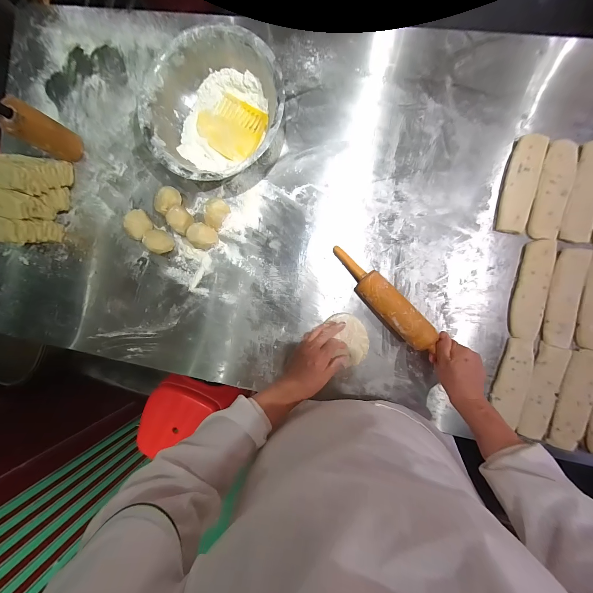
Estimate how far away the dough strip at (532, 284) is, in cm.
49.4
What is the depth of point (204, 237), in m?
0.514
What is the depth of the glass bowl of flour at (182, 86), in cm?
51.1
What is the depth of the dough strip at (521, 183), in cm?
48.9
